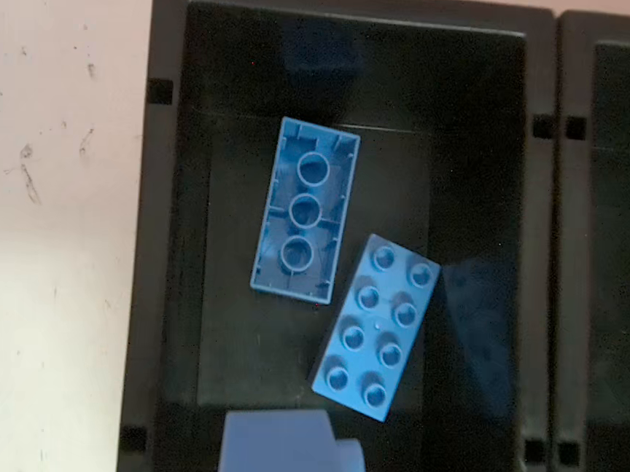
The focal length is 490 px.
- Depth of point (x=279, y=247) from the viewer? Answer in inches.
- 7.7 in
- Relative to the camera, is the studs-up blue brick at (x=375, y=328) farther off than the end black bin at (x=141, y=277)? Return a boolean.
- true
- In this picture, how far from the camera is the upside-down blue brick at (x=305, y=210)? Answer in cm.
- 19.9 cm
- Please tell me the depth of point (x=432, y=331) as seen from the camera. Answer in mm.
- 209 mm
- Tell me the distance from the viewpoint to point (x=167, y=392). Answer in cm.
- 14.2 cm
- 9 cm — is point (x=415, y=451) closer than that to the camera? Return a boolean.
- false
